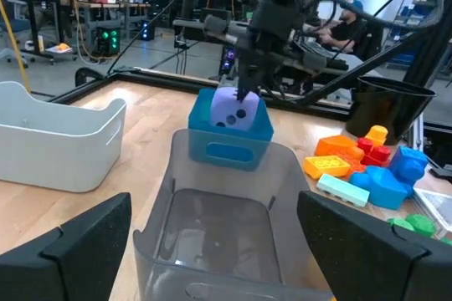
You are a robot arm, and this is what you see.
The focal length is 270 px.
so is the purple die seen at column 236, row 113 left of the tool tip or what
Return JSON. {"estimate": false}
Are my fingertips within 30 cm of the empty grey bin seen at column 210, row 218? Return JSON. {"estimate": true}
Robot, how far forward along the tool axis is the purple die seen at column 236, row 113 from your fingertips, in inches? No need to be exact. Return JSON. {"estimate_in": 13}
